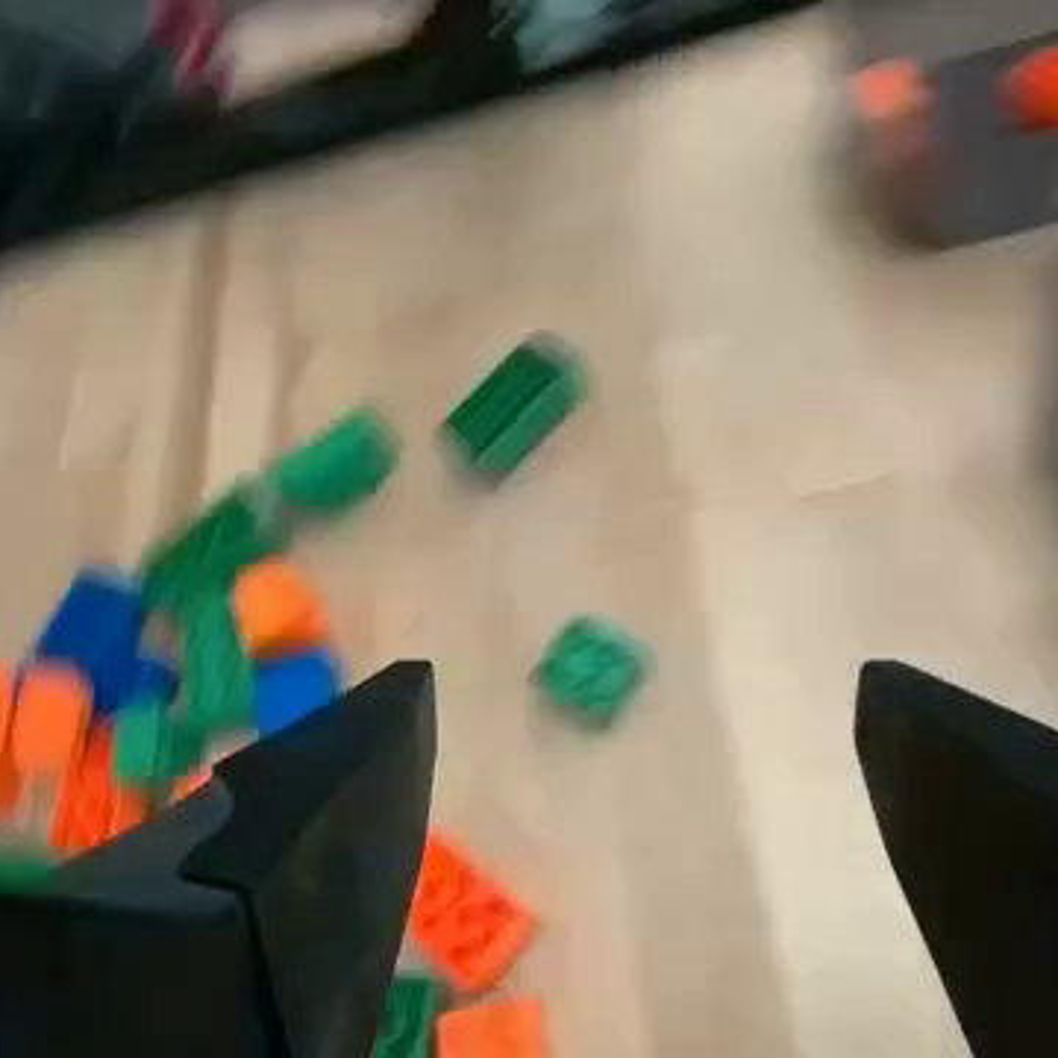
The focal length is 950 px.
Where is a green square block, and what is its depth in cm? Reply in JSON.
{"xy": [595, 665], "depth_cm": 35.3}
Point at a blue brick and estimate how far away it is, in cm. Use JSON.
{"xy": [301, 680], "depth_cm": 38.7}
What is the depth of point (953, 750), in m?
0.085
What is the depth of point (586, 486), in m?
0.415
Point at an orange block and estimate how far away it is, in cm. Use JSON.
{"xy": [468, 924], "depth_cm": 32.2}
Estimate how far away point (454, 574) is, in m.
0.412
